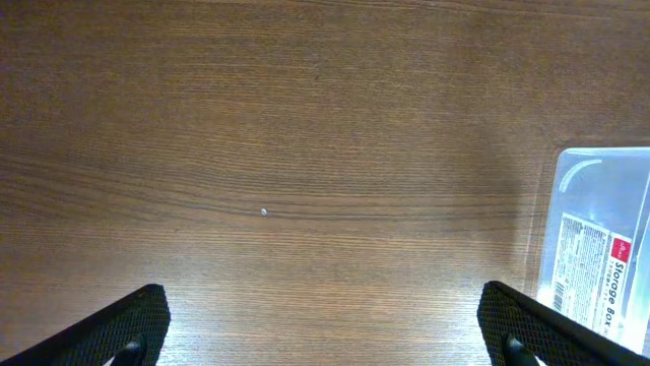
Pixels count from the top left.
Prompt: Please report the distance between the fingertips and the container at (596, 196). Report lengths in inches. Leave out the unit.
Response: 11.4

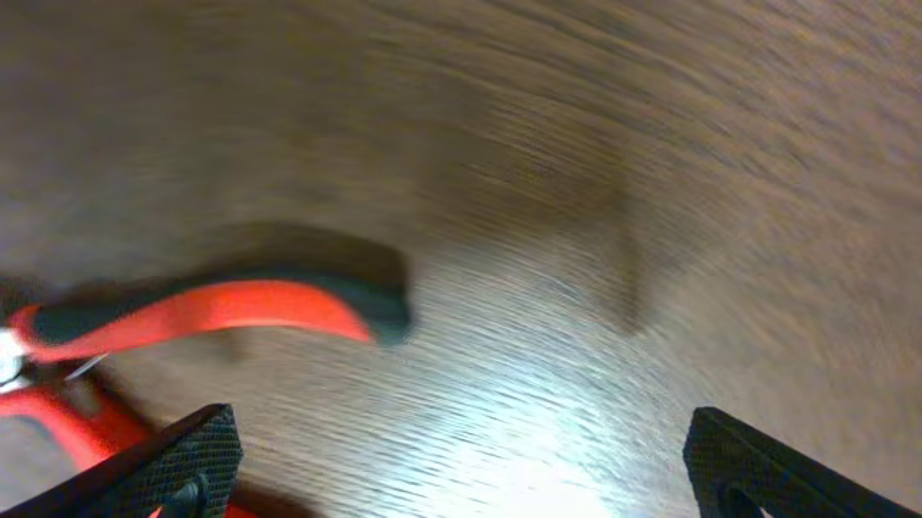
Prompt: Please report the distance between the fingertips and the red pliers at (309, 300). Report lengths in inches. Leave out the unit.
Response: 1.7

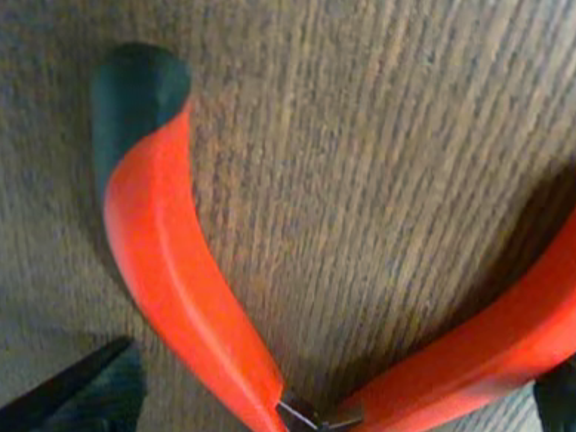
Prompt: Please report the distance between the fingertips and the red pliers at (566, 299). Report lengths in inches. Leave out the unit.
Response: 1.8

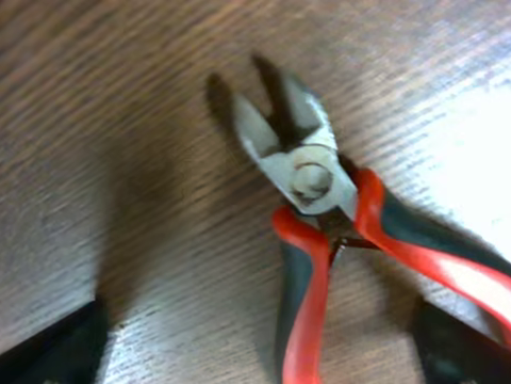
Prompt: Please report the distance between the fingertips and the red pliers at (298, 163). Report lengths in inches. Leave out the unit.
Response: 1.9

